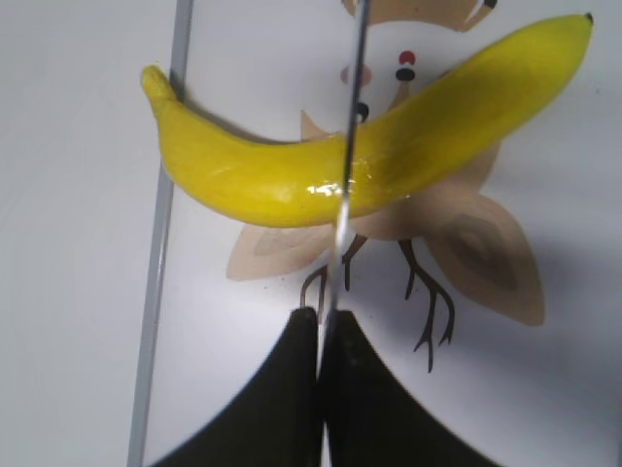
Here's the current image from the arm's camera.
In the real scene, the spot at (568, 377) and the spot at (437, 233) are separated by 8 centimetres, point to point.
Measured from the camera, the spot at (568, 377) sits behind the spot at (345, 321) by 9 centimetres.
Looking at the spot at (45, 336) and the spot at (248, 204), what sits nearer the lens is the spot at (248, 204).
